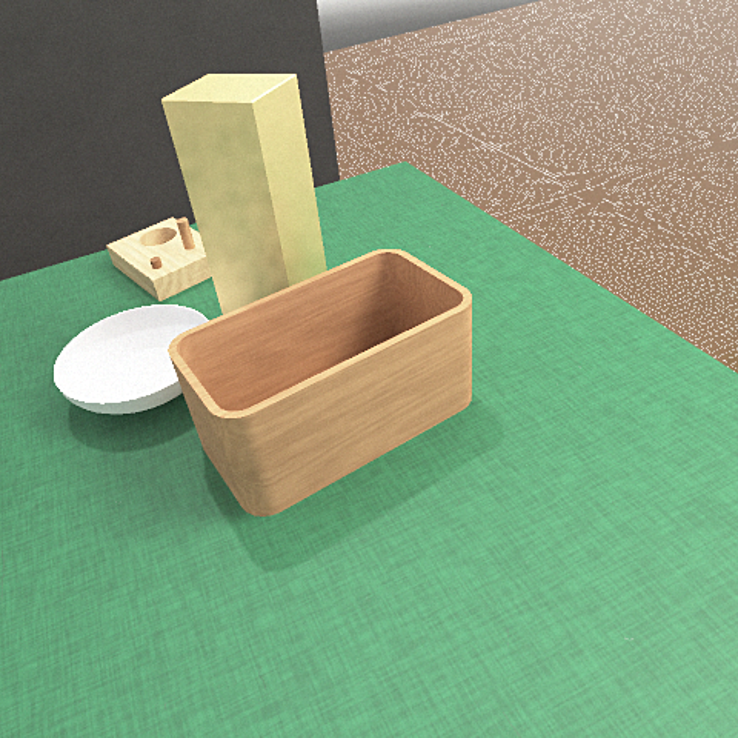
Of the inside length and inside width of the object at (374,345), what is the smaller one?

6.9 centimetres

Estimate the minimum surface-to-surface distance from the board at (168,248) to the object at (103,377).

4.8 centimetres

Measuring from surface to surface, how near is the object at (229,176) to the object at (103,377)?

0.8 centimetres

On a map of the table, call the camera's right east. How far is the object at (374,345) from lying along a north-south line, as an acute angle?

61°

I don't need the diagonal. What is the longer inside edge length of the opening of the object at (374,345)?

13.1 centimetres

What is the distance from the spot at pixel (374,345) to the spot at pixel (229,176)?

13.1 centimetres

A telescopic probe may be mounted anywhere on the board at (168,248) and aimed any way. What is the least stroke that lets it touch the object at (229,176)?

8.2 centimetres

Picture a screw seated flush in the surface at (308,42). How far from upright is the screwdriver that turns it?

90°

